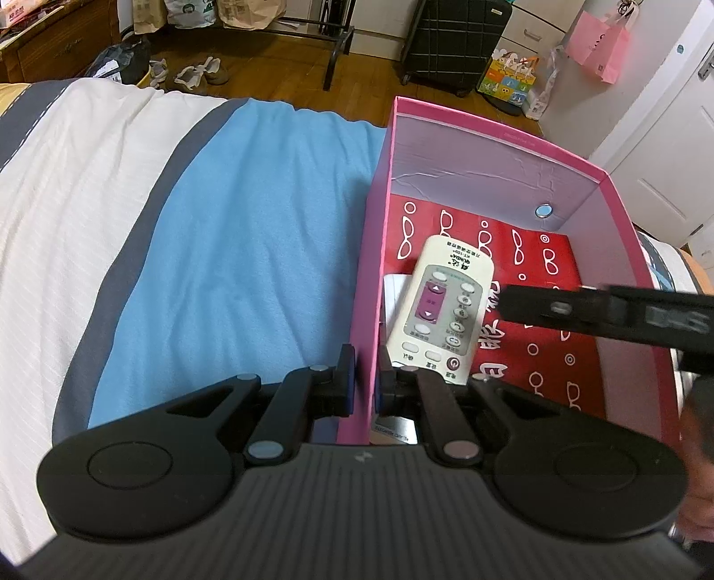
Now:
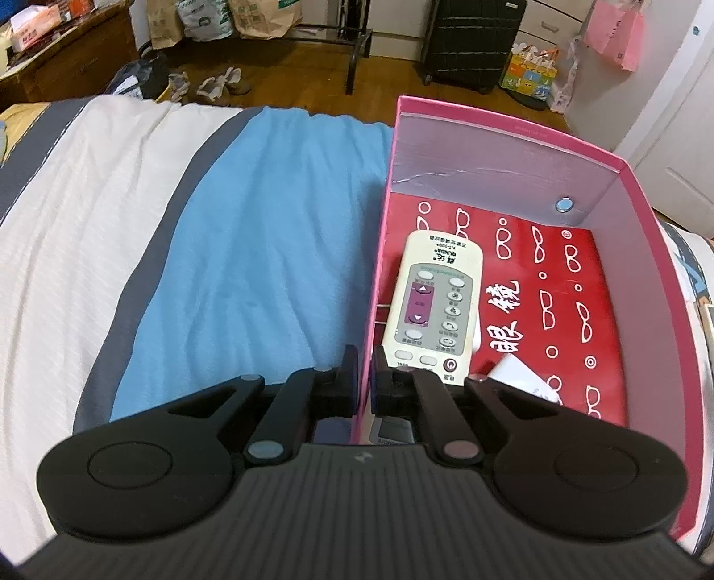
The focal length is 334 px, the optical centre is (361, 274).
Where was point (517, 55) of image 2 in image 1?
[497, 61]
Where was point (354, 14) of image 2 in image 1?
[337, 10]
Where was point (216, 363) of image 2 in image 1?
[201, 358]
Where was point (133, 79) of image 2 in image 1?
[113, 63]
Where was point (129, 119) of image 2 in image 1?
[113, 103]
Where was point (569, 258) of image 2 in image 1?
[547, 261]
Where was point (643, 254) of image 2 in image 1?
[620, 260]
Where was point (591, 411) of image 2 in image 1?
[572, 405]
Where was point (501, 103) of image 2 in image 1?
[478, 107]
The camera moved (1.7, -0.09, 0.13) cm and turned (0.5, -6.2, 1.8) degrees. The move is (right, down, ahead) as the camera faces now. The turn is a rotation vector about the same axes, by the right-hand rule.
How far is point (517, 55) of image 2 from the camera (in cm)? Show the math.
Match in image 1: (497, 61)
Lens distortion: too large to triangulate
Depth by eye ≈ 115.3 cm
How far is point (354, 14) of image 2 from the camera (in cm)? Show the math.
Match in image 1: (337, 10)
Lens distortion: too large to triangulate
Depth by eye ≈ 116.2 cm
